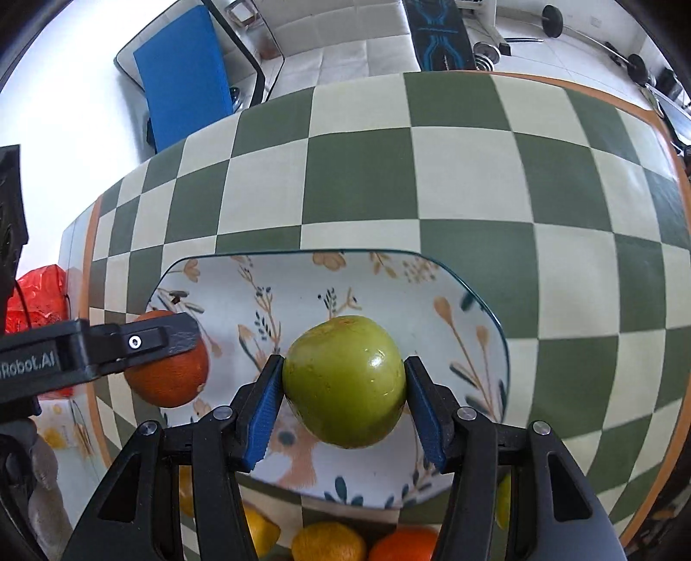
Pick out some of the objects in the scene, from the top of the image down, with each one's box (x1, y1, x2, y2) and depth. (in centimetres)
white floral tray: [149, 251, 509, 508], 17.6 cm
orange fruit: [124, 310, 209, 408], 11.0 cm

